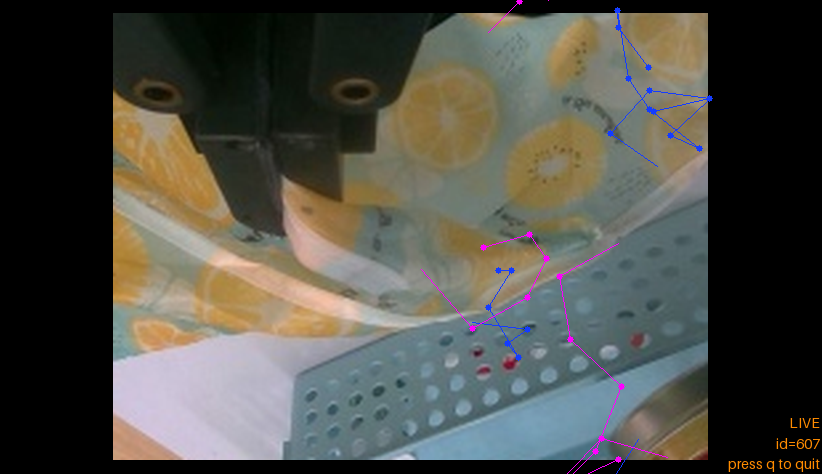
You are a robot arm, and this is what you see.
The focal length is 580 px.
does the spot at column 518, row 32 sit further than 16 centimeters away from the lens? yes
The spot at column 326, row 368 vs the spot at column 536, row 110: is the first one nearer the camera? no
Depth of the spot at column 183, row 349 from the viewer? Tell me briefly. 33.7 centimeters, roughly.
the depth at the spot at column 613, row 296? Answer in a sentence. The camera is 30.4 centimeters from the spot at column 613, row 296.
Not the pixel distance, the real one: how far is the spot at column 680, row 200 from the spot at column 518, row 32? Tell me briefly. Around 14.9 centimeters.
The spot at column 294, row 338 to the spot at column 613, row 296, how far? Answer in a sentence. I get 17.9 centimeters.
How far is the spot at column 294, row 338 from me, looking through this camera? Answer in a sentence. It's 34.5 centimeters away.
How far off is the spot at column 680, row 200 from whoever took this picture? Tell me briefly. Maybe 32.6 centimeters.
